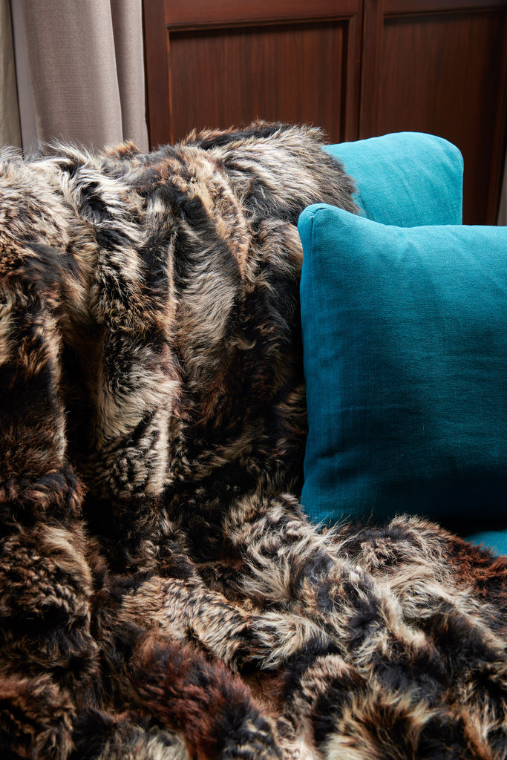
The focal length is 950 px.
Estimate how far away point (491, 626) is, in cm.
137.3
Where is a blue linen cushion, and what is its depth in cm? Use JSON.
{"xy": [405, 178], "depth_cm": 176.2}
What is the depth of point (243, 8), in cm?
257.5
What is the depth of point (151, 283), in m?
1.50
